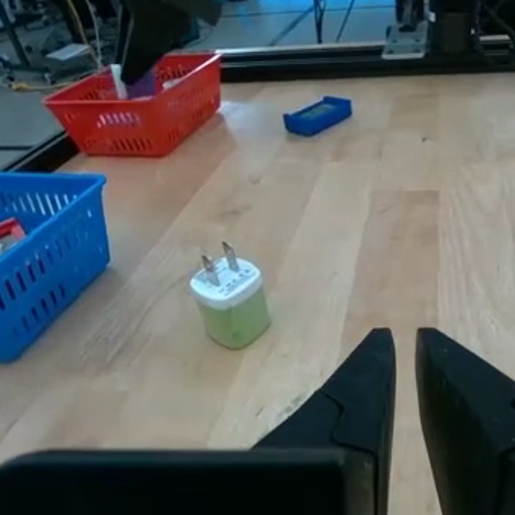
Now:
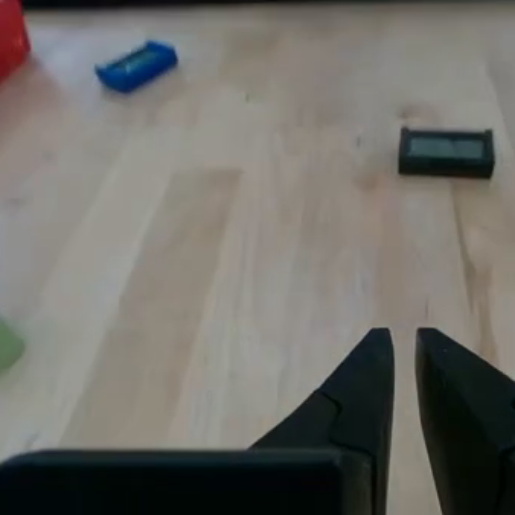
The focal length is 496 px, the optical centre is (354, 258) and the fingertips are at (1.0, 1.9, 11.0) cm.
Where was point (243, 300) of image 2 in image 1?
[475, 292]
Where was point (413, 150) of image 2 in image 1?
out of view
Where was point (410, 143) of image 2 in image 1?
out of view
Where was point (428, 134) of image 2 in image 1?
out of view
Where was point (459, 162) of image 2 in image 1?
out of view
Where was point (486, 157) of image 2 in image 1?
out of view
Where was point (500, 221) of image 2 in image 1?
out of view
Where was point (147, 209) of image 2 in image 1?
[356, 219]
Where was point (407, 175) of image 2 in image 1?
out of view
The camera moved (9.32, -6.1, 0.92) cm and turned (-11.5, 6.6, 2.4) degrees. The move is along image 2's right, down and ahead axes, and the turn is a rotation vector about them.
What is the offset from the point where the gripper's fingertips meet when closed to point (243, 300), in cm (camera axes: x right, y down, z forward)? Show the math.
In image 1: (475, 292)
Lens distortion: small
With the camera's turn undone = (475, 292) rotated by (11.5, -6.6, -2.4) degrees = (416, 188)
Parallax in x = 416 − 243 = 173 px
Pixels from centre = 416 − 354 = 62 px
Depth = (focal length × move right − pixels from centre × move ahead) / parallax = (496 × 9.32 − 62 × 0.92) / 173 = (4622.72 − 57.04) / 173 = 4565.68 / 173 = 26.4 cm
Right of the camera = (x − centre x) × depth / focal length = (243 − 354) × 26.4 / 496 = -5.9 cm
Down from the camera = (y − centre y) × depth / focal length = (300 − 258) × 26.4 / 496 = 2.2 cm
From the fingertips = (right, down, depth) − fingertips = (-5.9, 2.2, 26.4) − (1.0, 1.9, 11.0) = (-6.9, 0.3, 15.4) cm
Would closing now pinch that exact spot? no
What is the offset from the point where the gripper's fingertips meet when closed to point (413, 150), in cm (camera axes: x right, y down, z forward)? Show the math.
In image 1: out of view, so can't triangulate
Depth ≈ 32.4 cm
Right of the camera = (x − centre x) × depth / focal length = (413 − 354) × 32.4 / 496 = 3.9 cm
Down from the camera = (y − centre y) × depth / focal length = (150 − 258) × 32.4 / 496 = -7.1 cm
From the fingertips = (right, down, depth) − fingertips = (3.9, -7.1, 32.4) − (1.0, 1.9, 11.0) = (2.9, -9.0, 21.4) cm
Would closing now pinch that exact spot? no
